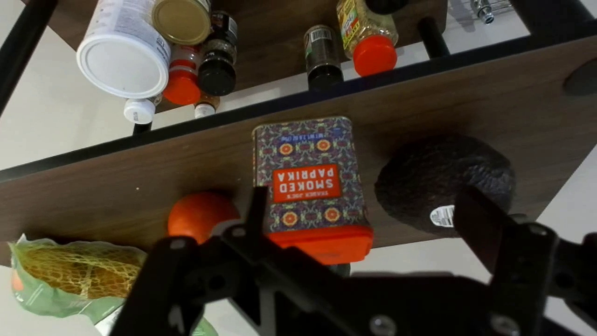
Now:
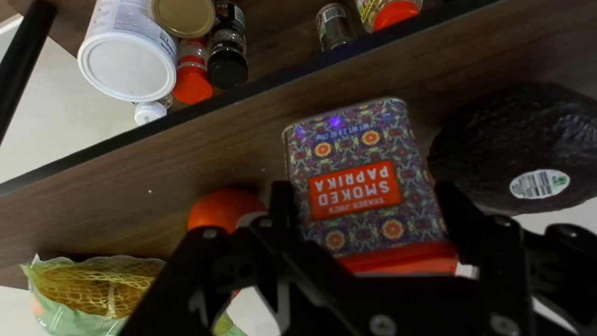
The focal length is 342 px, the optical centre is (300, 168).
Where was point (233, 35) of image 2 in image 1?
[225, 46]
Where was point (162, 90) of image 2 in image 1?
[153, 90]
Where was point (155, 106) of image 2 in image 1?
[145, 103]
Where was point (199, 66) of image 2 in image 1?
[191, 70]
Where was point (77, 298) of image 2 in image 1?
[58, 277]
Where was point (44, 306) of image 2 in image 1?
[25, 282]
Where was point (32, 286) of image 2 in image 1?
[16, 263]
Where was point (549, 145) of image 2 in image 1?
[459, 187]
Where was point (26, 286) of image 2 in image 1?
[9, 262]
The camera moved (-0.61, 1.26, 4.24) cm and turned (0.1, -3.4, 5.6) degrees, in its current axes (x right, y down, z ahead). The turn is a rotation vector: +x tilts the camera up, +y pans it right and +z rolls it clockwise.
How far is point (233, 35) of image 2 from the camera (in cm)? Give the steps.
In image 1: (225, 46)
Lens distortion: small
Without the rotation = (225, 46) rotated by (-0.1, 3.4, -5.6) degrees = (235, 55)
Shift in y = 55 - 35 = 20 px
Pixels from centre = 55 - 168 = -113 px
Depth = (focal length * move down - pixels from centre * move ahead) / shift = (342 * 1.26 - (-113) * 4.24) / 20 = (430.92 - (-479.12)) / 20 = 910.04 / 20 = 45.5 cm
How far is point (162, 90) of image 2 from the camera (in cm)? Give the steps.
In image 1: (153, 90)
Lens distortion: small
Without the rotation = (153, 90) rotated by (-0.1, 3.4, -5.6) degrees = (170, 106)
Shift in y = 106 - 90 = 16 px
Pixels from centre = 106 - 168 = -62 px
Depth = (focal length * move down - pixels from centre * move ahead) / shift = (342 * 1.26 - (-62) * 4.24) / 16 = (430.92 - (-262.88)) / 16 = 693.8 / 16 = 43.4 cm
